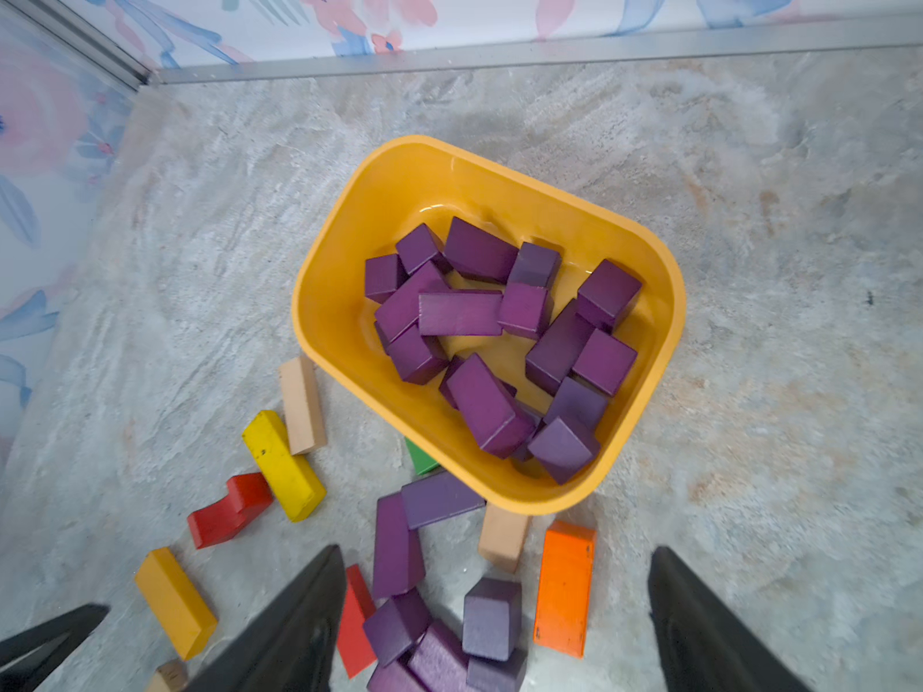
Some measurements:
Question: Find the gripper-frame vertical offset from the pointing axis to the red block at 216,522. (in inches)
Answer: 6.6 in down

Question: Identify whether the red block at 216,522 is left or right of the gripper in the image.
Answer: left

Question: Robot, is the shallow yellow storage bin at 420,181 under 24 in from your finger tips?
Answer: yes

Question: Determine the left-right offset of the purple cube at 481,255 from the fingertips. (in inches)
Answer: 0.7 in to the left

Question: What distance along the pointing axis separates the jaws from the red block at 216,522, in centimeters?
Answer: 15.3 cm

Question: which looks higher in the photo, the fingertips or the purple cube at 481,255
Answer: the purple cube at 481,255

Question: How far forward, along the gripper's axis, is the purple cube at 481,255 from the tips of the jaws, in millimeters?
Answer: 207 mm

